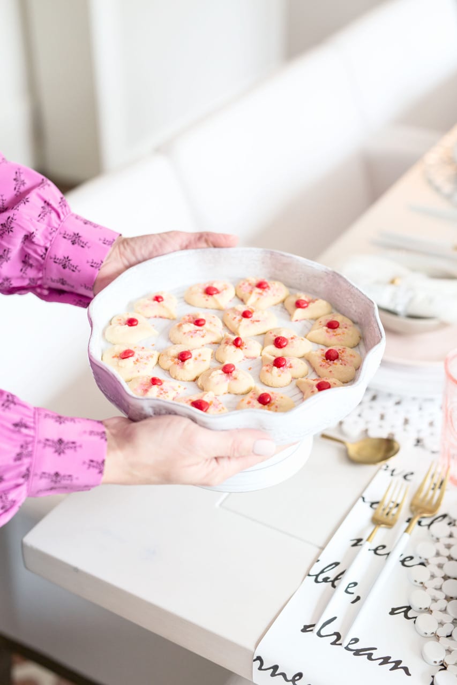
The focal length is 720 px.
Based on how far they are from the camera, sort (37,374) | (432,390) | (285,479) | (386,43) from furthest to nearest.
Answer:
(386,43) → (37,374) → (432,390) → (285,479)

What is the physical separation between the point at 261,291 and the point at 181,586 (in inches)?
15.4

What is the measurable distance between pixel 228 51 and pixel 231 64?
0.09 meters

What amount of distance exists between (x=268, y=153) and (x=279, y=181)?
3.4 inches

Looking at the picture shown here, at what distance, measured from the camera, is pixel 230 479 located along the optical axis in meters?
0.81

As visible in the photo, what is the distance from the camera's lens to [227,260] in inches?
39.9

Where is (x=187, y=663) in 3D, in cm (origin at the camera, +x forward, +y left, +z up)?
(107, 6, -48)

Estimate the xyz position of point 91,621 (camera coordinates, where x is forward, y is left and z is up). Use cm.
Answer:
(110, 21, -43)

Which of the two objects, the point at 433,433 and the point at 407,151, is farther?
the point at 407,151

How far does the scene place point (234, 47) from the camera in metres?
4.27

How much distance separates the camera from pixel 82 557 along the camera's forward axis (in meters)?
0.84

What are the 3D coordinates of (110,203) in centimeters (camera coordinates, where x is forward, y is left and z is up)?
(145, 24, 28)

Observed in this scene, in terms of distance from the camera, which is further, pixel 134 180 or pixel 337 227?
pixel 337 227

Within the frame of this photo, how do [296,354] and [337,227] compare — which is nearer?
[296,354]

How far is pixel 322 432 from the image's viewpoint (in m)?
1.00

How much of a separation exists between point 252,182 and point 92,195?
58cm

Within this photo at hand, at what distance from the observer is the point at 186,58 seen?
390 cm

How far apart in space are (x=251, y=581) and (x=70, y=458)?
0.25 m

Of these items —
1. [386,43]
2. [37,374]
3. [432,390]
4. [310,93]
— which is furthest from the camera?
[386,43]

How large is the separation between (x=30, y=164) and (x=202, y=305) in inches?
119

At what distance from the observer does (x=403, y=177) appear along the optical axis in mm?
1763

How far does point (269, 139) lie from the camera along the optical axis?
193cm

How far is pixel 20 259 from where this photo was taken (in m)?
1.03
